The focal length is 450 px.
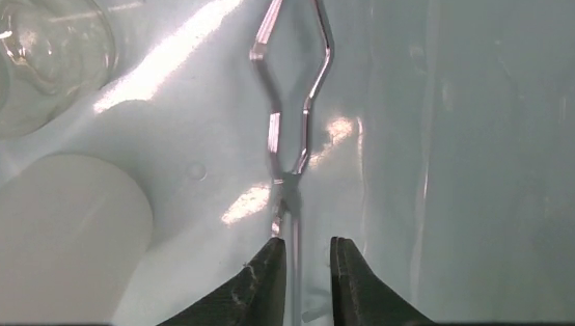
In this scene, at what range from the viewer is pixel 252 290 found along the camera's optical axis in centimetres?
9.6

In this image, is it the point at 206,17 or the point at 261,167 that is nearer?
the point at 206,17

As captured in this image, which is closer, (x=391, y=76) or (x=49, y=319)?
(x=49, y=319)

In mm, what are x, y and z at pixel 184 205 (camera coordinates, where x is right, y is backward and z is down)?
(-46, -209, 19)

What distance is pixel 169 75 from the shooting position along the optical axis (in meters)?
0.187

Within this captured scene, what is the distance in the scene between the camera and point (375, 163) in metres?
0.201

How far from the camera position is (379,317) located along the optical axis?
79 mm

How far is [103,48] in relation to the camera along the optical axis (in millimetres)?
178

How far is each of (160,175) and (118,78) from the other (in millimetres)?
44

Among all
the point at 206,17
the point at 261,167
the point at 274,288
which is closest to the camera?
the point at 274,288

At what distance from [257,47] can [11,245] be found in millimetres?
107

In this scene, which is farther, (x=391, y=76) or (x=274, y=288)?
(x=391, y=76)

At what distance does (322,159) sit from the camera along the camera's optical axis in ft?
0.656

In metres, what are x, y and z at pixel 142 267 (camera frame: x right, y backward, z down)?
(-0.069, -0.222, 0.051)

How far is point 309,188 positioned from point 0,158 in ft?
0.427

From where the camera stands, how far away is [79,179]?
0.182 metres

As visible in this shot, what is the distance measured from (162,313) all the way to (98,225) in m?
0.086

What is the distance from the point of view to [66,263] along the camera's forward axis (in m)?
0.142

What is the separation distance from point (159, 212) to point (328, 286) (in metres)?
0.090

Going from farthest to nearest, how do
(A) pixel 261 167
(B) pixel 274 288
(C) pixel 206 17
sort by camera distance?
(A) pixel 261 167
(C) pixel 206 17
(B) pixel 274 288

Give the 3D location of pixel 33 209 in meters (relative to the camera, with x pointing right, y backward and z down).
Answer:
(-0.082, -0.153, 0.015)

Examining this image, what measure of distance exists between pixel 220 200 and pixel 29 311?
9.7 centimetres

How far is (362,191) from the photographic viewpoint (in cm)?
20.6
